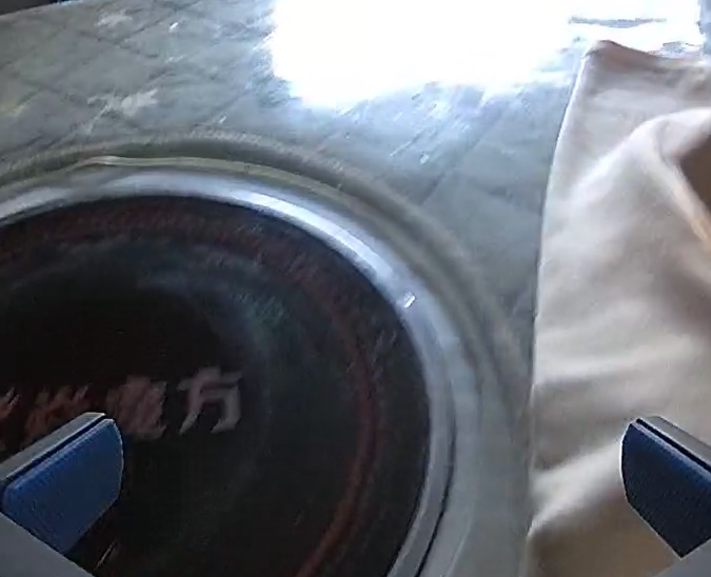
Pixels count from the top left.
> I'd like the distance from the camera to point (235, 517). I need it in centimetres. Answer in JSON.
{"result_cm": 21.6}
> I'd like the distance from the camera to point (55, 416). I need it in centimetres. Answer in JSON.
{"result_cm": 24.4}
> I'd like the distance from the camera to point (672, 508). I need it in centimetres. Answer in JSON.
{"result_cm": 11.3}
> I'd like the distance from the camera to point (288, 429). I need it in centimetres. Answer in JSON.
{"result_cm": 23.9}
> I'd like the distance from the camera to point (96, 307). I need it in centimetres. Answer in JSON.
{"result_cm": 28.0}
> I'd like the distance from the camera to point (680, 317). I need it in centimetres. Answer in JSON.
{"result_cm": 21.4}
